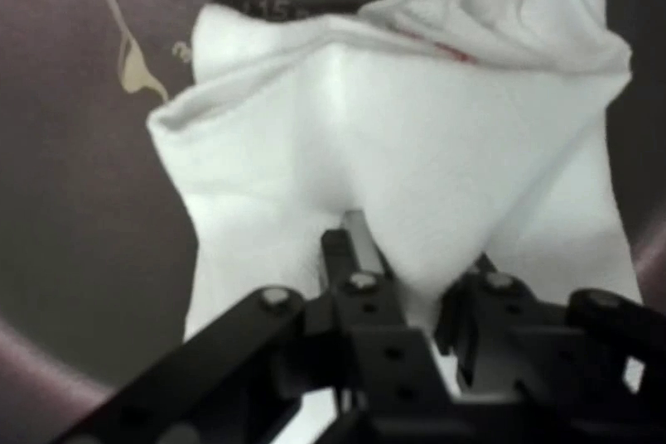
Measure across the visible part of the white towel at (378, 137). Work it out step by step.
True span ≈ 11.0 cm
Edge pixels: (164, 164), (603, 109)
Span in the image = √((603 - 164)² + (164 - 109)²) = 442 px
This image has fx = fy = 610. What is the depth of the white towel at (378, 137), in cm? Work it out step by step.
Distance = focal length · true span / span in the image = 610 · 11.0 / 442 = 15.2 cm
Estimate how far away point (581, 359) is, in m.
0.10
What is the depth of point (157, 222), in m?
0.18
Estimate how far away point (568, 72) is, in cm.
14.7
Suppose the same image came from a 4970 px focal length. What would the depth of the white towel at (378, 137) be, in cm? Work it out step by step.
Distance = focal length · true span / span in the image = 4970 · 11.0 / 442 = 123.7 cm
